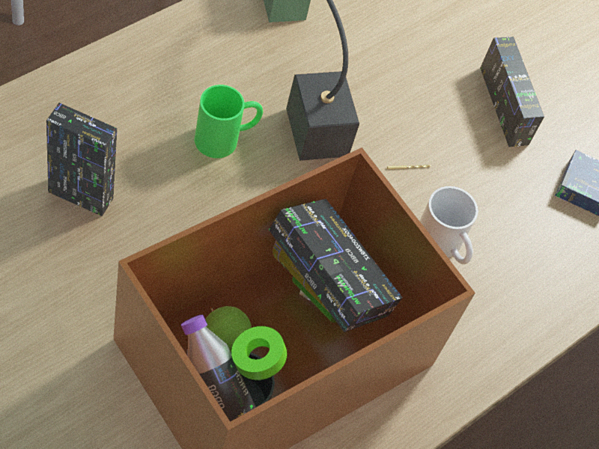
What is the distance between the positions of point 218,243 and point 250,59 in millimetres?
482

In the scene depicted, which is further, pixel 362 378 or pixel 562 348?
pixel 562 348

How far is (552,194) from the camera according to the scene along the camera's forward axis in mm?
1957

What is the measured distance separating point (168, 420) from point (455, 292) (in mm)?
420

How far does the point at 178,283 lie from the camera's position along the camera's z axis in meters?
1.657

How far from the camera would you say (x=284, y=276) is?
1.792 m

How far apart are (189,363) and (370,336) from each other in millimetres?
387

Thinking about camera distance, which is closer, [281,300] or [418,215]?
[281,300]

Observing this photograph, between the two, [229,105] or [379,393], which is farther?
[229,105]

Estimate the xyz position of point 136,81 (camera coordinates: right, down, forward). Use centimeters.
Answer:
(-26.1, -22.9, 194.3)

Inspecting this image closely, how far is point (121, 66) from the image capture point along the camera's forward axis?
1954 mm

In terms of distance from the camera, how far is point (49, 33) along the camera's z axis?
2.982 m

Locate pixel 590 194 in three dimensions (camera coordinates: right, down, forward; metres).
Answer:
(0.463, -0.048, 1.928)

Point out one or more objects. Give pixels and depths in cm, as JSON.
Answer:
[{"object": "bottle", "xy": [217, 368], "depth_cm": 151.3}, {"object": "box", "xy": [511, 91], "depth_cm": 196.0}]

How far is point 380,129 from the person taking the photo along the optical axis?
6.464 ft

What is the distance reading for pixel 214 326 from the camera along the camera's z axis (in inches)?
65.37

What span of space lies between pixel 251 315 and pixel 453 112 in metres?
0.525

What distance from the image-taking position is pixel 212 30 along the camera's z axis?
2.025 metres
